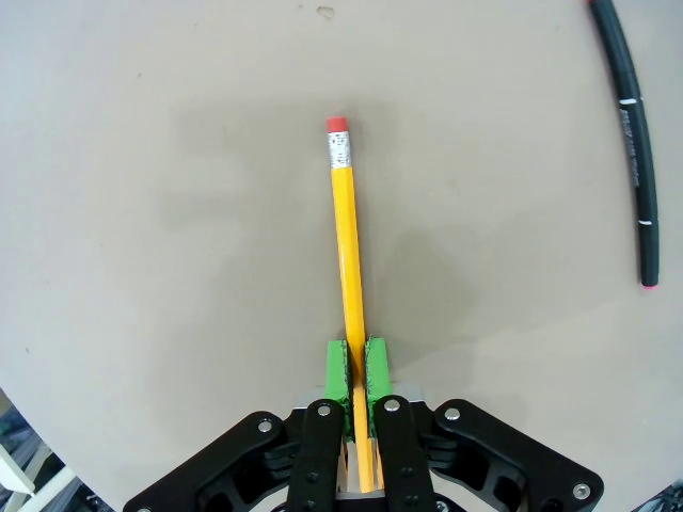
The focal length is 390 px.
The camera sees pixel (104,450) at a depth of 20.5 cm.
From the look of it, pixel (576,374) is 16.2 cm from the camera.
Checking pixel (620,495) against pixel (176,19), the one with less depth is pixel (176,19).
